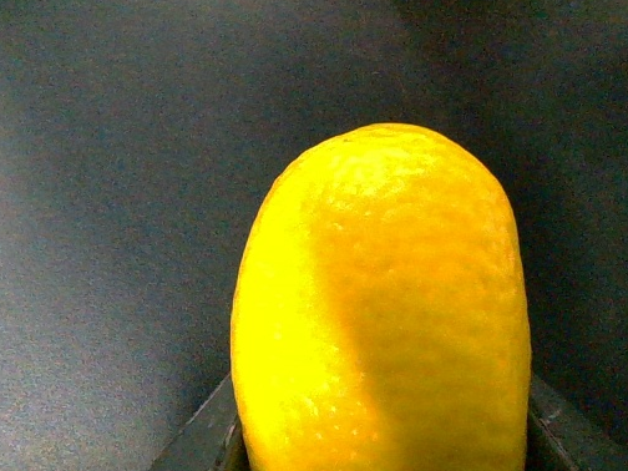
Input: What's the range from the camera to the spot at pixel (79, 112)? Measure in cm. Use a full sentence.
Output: As far as I can tell, the spot at pixel (79, 112) is 12.6 centimetres from the camera.
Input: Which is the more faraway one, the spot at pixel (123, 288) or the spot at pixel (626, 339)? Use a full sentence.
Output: When the spot at pixel (123, 288) and the spot at pixel (626, 339) are compared by camera distance, the farther is the spot at pixel (626, 339).
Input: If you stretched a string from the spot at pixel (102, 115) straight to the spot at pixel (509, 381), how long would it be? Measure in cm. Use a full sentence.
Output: As the crow flies, the spot at pixel (102, 115) to the spot at pixel (509, 381) is 11.1 centimetres.
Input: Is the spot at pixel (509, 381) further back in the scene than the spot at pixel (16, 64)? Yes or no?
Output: No
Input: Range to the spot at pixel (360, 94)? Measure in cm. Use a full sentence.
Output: Measured from the camera, the spot at pixel (360, 94) is 14.1 centimetres away.
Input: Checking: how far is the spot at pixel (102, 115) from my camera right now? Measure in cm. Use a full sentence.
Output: The distance between the lens and the spot at pixel (102, 115) is 12.7 centimetres.
